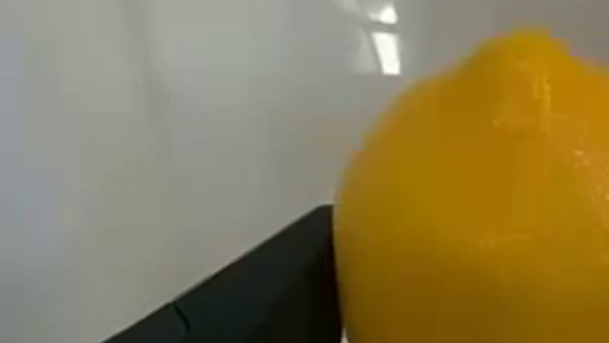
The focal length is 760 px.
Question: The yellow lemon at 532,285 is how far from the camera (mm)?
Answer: 74 mm

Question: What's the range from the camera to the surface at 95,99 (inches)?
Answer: 5.9 in

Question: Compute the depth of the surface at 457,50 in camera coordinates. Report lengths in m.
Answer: 0.134 m

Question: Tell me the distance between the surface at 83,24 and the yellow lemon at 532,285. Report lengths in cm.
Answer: 10.4 cm

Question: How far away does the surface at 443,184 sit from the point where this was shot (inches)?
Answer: 3.1 in

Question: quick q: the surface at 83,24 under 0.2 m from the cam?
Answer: Yes

